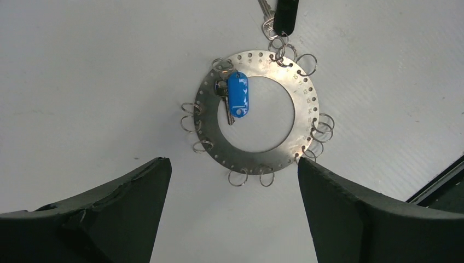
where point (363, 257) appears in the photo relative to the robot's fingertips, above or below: below
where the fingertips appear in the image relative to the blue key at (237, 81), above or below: below
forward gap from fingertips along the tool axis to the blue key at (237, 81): 0.120 m
